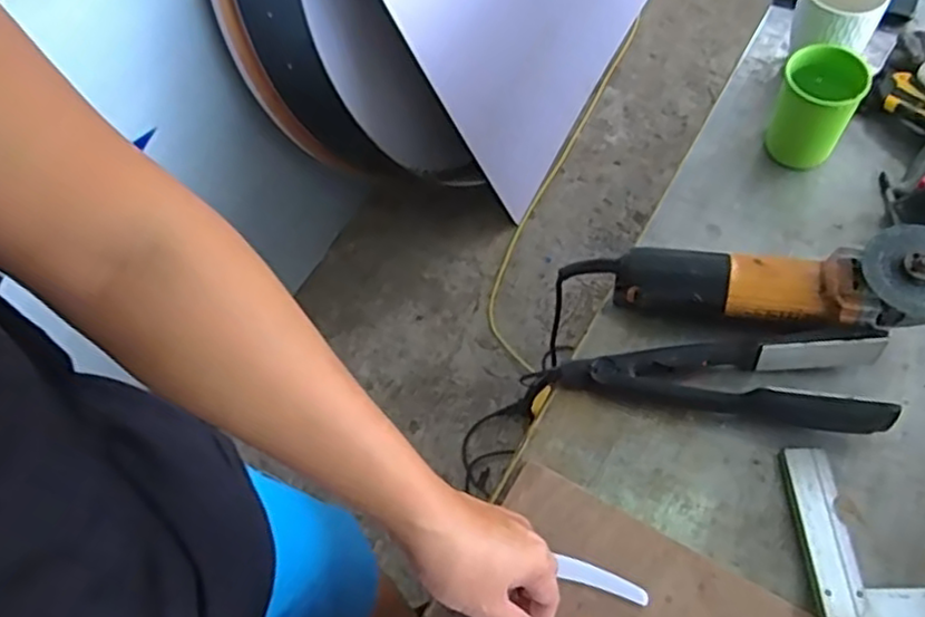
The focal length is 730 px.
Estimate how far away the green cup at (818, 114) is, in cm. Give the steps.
Edge pixels: (846, 48), (777, 164)
Actual size ≈ 13.5 cm
Size in the image = sqrt((846 - 777)^2 + (164 - 48)^2) = 135 px
Distance from the camera = focal length * actual size / size in the image = 730 * 13.5 / 135 = 73.0 cm
